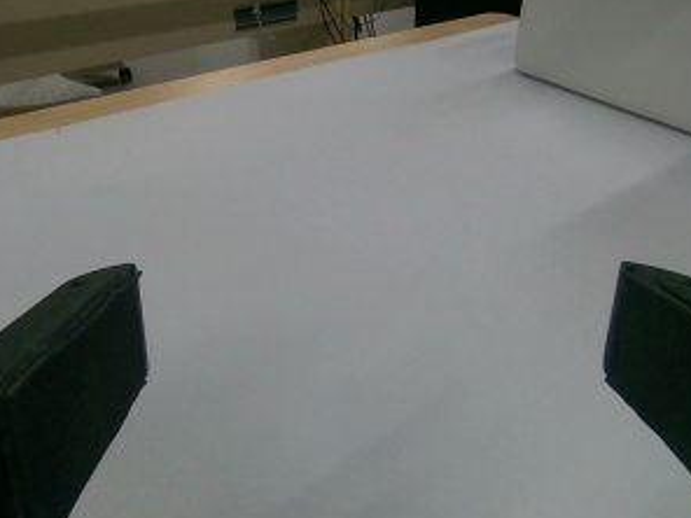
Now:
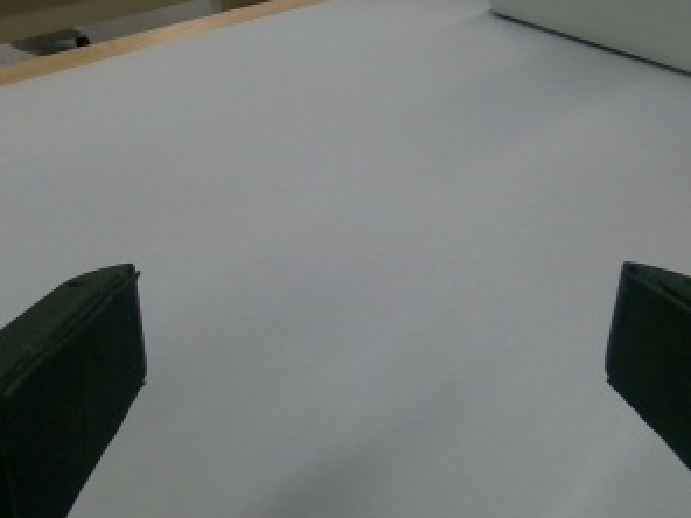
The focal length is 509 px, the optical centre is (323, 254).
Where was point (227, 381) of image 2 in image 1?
[271, 393]
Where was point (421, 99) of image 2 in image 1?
[447, 150]
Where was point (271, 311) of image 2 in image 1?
[309, 335]
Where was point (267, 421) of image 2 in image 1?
[304, 428]
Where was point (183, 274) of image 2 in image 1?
[233, 299]
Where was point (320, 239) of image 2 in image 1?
[353, 274]
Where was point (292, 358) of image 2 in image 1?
[327, 376]
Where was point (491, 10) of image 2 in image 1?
[516, 68]
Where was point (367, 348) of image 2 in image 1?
[392, 372]
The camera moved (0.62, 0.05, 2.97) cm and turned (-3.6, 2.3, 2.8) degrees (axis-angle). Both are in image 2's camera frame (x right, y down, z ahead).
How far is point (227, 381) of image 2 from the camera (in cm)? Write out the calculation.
Same point in image 1: (271, 393)
Lens distortion: small
Corrected for the turn = (271, 393) rotated by (3.6, -2.3, -2.8) degrees = (257, 363)
Disparity in x = 257 − 227 = 30 px
Pixels from centre = 257 − 323 = -66 px
Depth = (focal length × move right − pixels from centre × move ahead) / disparity = (509 × 0.62 − (-66) × 2.97) / 30 = (315.58 − (-196.02)) / 30 = 511.6 / 30 = 17.1 cm
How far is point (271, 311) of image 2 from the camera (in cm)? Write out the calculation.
Same point in image 1: (309, 335)
Lens distortion: small
Corrected for the turn = (309, 335) rotated by (3.6, -2.3, -2.8) degrees = (292, 304)
Disparity in x = 292 − 271 = 21 px
Pixels from centre = 292 − 323 = -31 px
Depth = (focal length × move right − pixels from centre × move ahead) / disparity = (509 × 0.62 − (-31) × 2.97) / 21 = (315.58 − (-92.07)) / 21 = 407.65 / 21 = 19.4 cm
